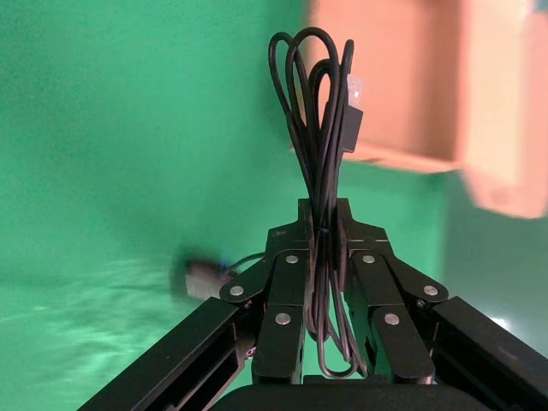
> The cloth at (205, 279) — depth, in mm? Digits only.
340
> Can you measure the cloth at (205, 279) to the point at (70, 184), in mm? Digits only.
135
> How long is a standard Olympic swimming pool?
50 metres
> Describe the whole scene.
Two black gripper fingers reach in from the bottom of the view and hold a looped black cable between them. Behind them is a bright green surface, with an open orange-brown box at the upper right. A small blurry object lies to the left of the fingers.
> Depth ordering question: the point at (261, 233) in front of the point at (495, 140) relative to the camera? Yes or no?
Yes
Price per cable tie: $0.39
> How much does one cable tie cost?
One cable tie costs $0.39.
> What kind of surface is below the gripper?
A plain green surface
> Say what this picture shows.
A black robotic gripper is holding a folded bundle of black cable, with an open box in the background.
